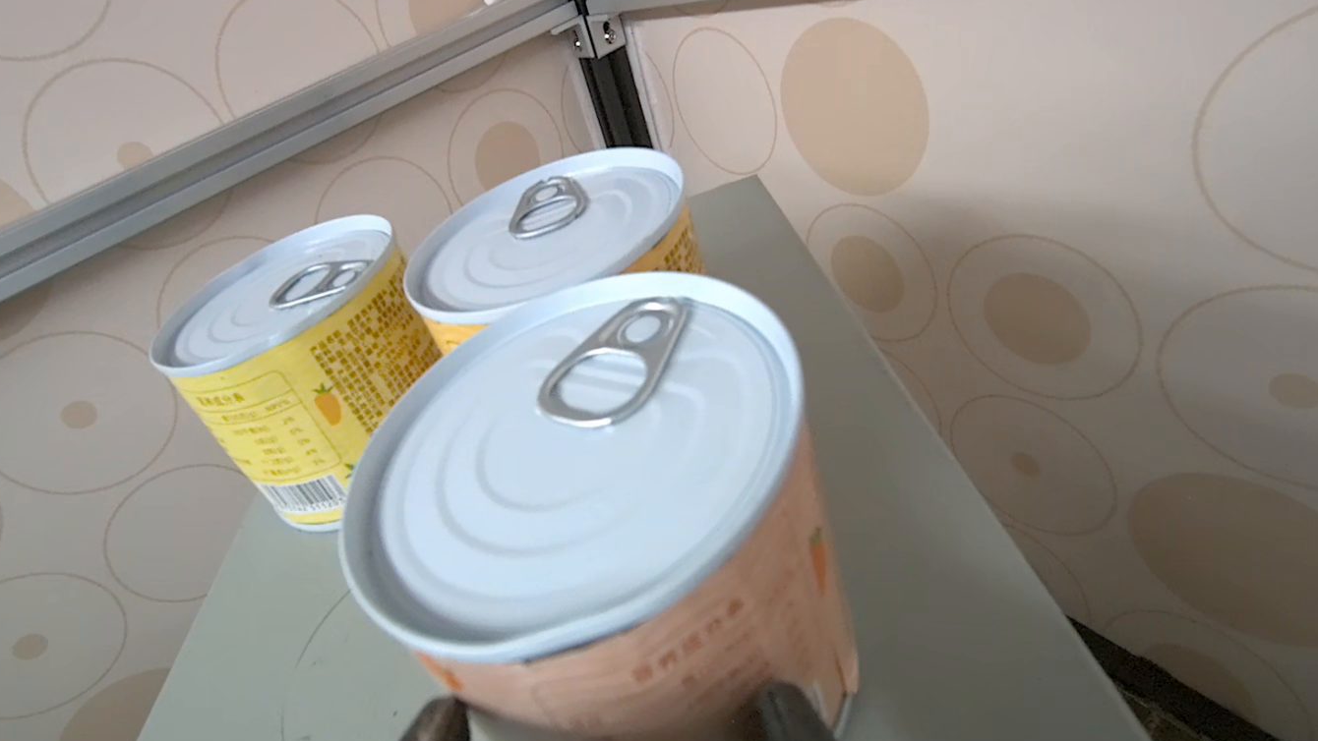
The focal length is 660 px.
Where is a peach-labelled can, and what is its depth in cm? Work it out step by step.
Pixel: (591, 216)
Edges: (405, 286), (686, 198)
Apparent span = √((686 − 405)² + (286 − 198)²) = 294 px
Real span ≈ 7.3 cm
Depth = focal length × real span / apparent span = 660 × 7.3 / 294 = 16.4 cm
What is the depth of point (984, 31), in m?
0.319
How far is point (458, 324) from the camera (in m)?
0.147
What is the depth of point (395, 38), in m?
0.466
